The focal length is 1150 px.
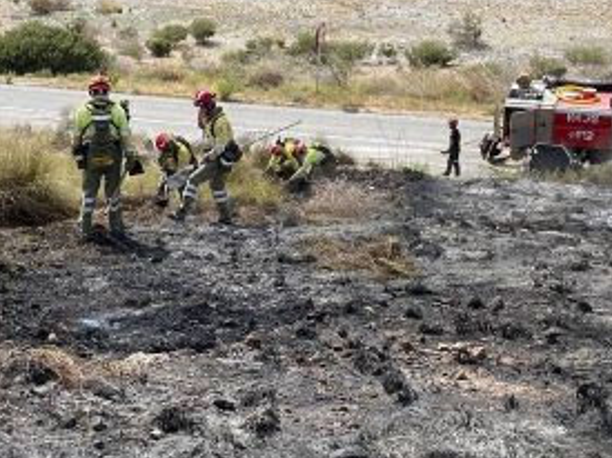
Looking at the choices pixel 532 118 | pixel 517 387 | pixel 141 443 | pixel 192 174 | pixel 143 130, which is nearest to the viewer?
pixel 141 443

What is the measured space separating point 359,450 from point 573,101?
41.0ft

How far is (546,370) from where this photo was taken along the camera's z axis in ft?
28.5

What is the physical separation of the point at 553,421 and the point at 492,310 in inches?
97.5

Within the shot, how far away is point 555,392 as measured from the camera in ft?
26.9

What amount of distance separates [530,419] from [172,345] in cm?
260

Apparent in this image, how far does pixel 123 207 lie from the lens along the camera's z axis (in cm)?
1330

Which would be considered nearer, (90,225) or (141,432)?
(141,432)

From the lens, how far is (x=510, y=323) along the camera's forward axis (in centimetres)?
976

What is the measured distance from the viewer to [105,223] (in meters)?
12.1

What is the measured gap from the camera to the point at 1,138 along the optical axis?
13.5 metres

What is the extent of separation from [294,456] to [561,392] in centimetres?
237

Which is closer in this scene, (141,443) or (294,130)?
(141,443)

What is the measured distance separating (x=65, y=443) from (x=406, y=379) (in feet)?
8.66

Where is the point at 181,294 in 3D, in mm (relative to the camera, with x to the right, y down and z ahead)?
(-1074, 565, 9882)

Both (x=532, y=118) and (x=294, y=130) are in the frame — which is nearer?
(x=532, y=118)

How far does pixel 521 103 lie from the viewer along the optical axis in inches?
716

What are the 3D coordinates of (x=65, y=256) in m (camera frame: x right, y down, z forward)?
(-2.27, 0.27, 10.73)

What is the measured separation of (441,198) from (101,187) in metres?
4.65

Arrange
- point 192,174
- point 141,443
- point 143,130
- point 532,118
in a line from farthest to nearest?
1. point 143,130
2. point 532,118
3. point 192,174
4. point 141,443

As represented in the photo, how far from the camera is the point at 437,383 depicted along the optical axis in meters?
8.21

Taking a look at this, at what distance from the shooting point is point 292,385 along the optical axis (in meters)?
7.84

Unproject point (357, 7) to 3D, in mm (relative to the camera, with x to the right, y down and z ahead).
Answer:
(1584, -6910, 35925)
